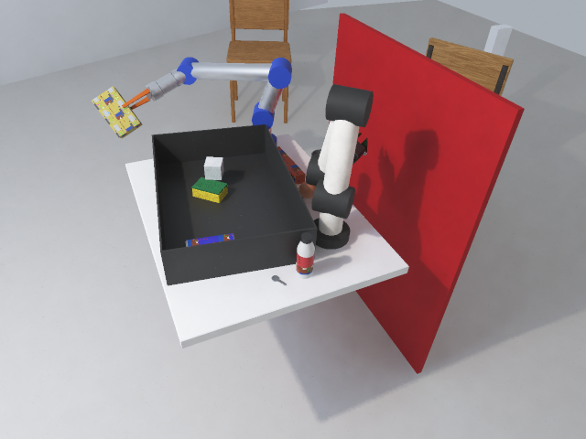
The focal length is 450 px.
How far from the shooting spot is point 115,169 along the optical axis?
2.730 metres

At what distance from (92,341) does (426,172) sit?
141.9 centimetres

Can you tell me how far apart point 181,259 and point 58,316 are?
1.068 m

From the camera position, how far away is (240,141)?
64.14 inches

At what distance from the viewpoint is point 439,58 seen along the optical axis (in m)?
2.246

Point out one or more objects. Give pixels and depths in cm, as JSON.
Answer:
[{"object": "bottle", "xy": [305, 256], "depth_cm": 114.4}, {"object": "box", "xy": [116, 112], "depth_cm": 162.5}, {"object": "cube", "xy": [213, 168], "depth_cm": 143.8}, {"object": "sponge", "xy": [210, 189], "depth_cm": 142.4}]

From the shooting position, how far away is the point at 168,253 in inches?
42.97

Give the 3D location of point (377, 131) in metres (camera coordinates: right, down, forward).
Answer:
(0.298, -0.311, 1.572)

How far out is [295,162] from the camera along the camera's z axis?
1651 millimetres

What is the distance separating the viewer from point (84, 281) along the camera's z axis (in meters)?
2.019

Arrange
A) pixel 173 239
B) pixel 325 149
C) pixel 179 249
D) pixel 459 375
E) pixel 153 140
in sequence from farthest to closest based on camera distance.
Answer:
pixel 459 375, pixel 153 140, pixel 173 239, pixel 325 149, pixel 179 249

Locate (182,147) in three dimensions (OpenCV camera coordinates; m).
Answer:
(-0.391, -0.254, 1.583)

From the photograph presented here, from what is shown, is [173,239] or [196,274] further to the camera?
[173,239]

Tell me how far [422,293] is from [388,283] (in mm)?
210

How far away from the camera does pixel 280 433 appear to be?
1.521 m

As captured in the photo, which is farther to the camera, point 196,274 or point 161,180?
point 161,180

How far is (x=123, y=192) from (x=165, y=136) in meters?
1.150

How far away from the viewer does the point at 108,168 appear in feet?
8.971
